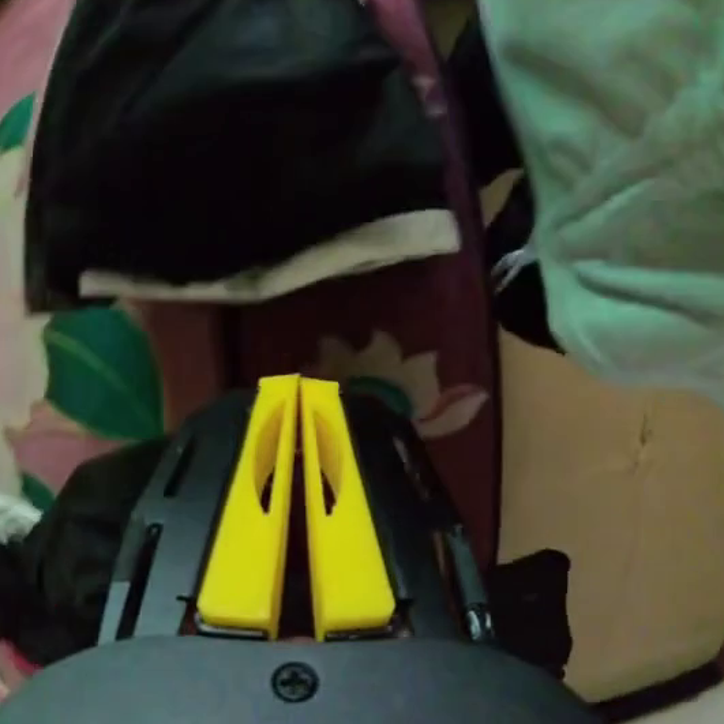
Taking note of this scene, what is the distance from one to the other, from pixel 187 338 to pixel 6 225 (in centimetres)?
31.7

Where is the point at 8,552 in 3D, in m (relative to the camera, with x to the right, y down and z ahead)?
(-0.453, 0.248, 0.321)

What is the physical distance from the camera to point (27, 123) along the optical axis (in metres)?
0.309

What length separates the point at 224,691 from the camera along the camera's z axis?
3.8cm

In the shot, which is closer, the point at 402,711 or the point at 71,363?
the point at 402,711

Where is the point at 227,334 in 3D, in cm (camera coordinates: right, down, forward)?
(-11.2, -2.4, 30.6)

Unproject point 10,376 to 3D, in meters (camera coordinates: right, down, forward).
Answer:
(-0.425, 0.012, 0.340)

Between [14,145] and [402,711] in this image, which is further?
[14,145]

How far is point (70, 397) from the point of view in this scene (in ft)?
1.085

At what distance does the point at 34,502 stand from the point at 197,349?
13.20 inches

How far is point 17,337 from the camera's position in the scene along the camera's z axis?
1.096ft

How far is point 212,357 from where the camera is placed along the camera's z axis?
1.018 ft

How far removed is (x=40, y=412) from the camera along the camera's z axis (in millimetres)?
338

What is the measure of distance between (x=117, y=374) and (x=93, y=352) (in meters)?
0.039

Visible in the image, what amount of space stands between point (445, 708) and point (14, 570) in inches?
22.38

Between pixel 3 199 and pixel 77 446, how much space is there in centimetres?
33.4

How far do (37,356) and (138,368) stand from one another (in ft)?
0.507

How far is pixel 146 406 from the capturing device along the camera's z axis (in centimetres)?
32.1

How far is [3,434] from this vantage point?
13.79 inches

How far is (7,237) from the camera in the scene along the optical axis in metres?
0.324
